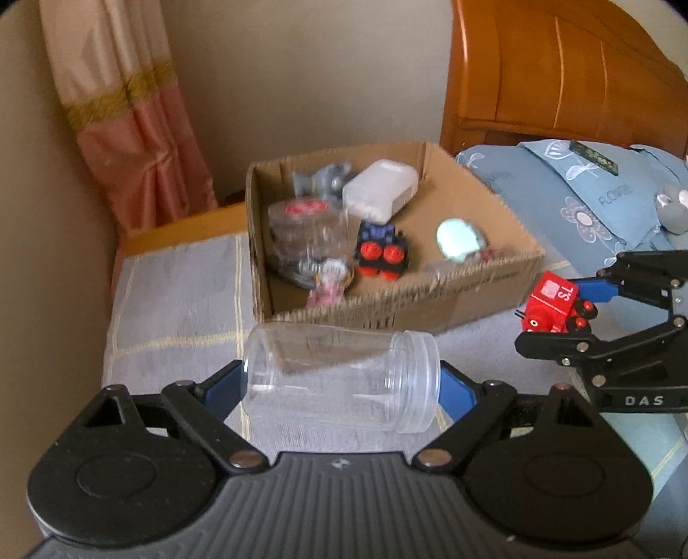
(1) Do you see a grey checked cloth anywhere?
Solution: yes
(2) Could you work out the distance between pixel [361, 125] and the cardboard box at [430, 297]? I need it in inches. Roughly is fine. Just the number.
Solution: 32
(3) Guess how far pixel [372, 90] is from the lens. I need it in inches. Roughly is fine. Just the number.
Solution: 31
